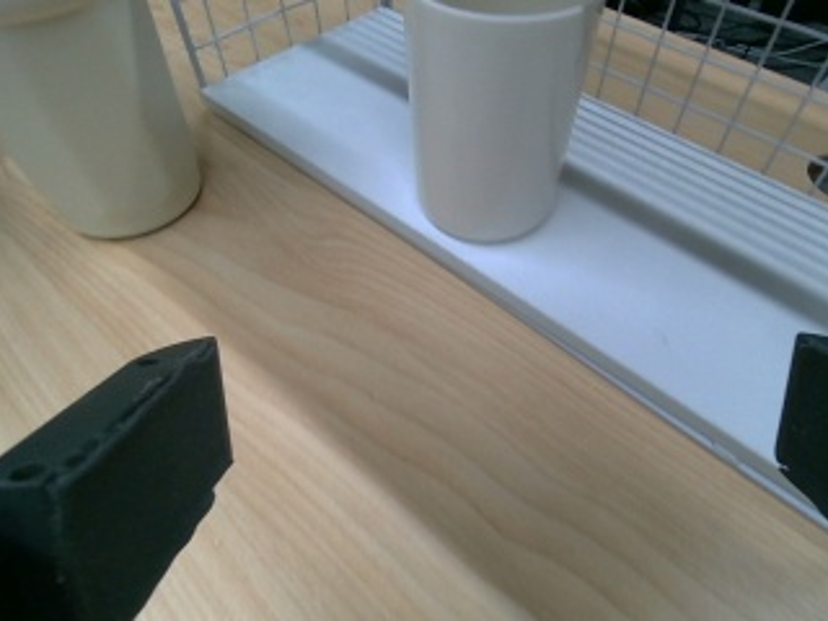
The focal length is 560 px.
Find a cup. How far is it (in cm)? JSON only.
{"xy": [500, 50], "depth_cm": 17.8}
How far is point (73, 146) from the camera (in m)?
0.228
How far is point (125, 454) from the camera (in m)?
0.061
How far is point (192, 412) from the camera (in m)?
0.074
